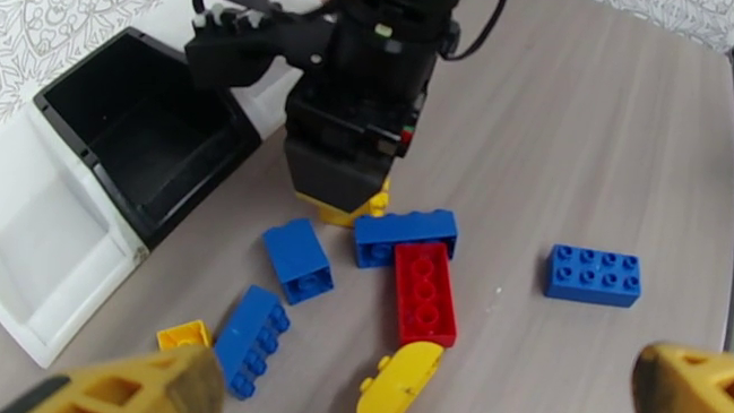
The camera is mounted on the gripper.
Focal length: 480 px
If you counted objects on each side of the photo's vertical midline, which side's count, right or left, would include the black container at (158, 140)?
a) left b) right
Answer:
a)
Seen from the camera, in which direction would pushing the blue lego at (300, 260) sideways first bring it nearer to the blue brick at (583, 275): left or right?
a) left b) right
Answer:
b)
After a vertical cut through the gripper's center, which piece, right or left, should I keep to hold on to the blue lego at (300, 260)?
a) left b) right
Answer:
a)
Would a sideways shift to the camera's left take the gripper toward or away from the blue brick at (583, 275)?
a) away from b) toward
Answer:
a)
